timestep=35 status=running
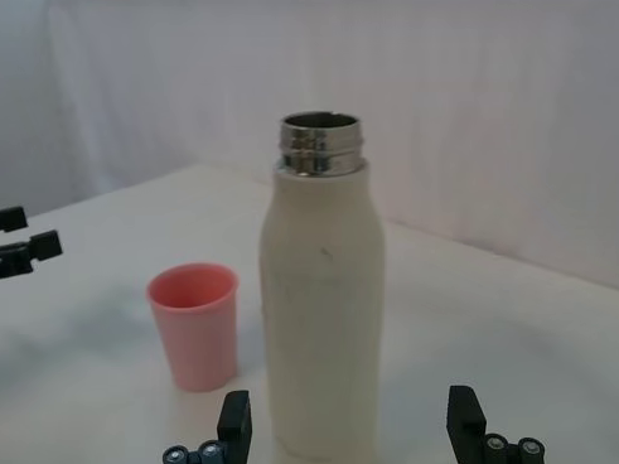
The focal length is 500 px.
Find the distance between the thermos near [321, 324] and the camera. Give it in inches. Approx. 9.8 inches.
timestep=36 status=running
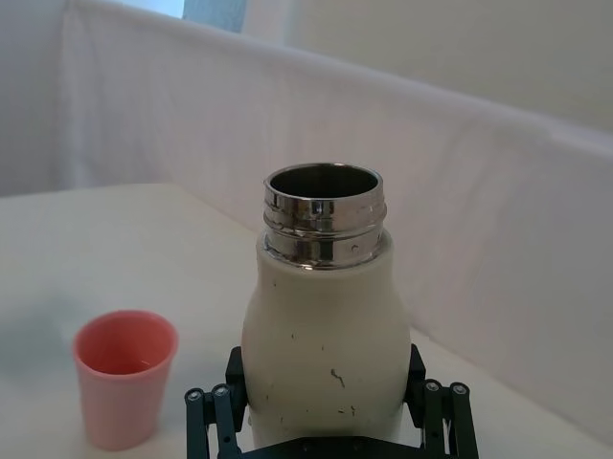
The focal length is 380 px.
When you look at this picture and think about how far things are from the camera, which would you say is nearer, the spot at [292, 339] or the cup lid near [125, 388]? The spot at [292, 339].
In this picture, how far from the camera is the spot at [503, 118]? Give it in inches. Approx. 15.6 inches.
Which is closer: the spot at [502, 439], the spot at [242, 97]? The spot at [502, 439].
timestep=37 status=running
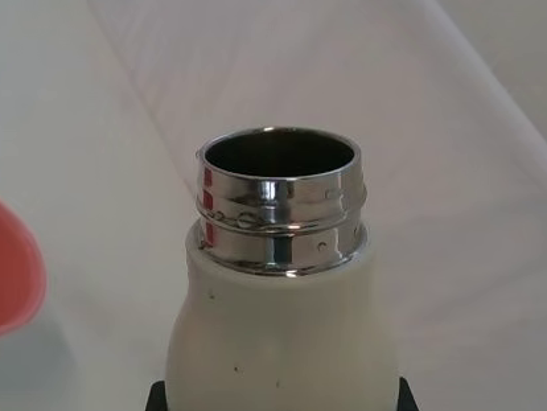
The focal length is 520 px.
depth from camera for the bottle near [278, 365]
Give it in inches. Approx. 4.9 inches.
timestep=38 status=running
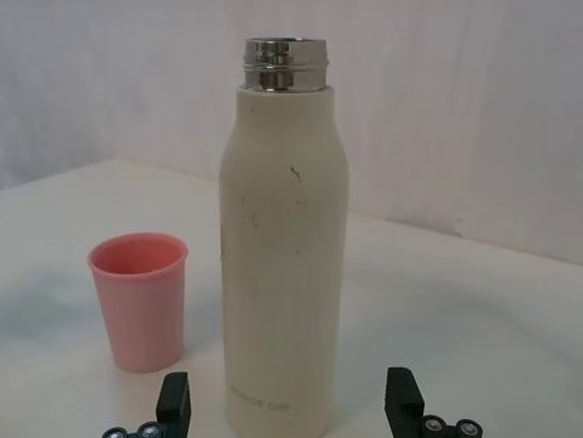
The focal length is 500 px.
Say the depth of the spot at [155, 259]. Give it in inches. Approx. 14.5 inches.
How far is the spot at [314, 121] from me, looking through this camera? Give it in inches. Approx. 8.4 inches.
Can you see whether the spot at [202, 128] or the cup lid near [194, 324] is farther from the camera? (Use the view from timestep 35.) The spot at [202, 128].
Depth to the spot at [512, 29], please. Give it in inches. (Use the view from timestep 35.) Approx. 18.8 inches.
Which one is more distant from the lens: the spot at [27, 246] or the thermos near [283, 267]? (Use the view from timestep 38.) The spot at [27, 246].
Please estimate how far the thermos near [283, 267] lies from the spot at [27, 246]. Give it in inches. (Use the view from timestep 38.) Approx. 16.4 inches.
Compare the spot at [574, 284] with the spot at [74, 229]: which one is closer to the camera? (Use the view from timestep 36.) The spot at [574, 284].
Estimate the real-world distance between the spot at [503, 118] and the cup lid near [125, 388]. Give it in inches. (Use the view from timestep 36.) Approx. 16.6 inches.
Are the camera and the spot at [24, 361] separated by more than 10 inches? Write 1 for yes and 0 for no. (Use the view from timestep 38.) 1
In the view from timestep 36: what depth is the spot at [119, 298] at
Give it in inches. Approx. 16.5 inches.
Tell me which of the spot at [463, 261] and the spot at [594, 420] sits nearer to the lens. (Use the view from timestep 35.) The spot at [594, 420].
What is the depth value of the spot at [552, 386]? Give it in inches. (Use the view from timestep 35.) Approx. 15.0 inches.
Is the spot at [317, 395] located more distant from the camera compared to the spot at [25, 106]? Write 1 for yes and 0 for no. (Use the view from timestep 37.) 0
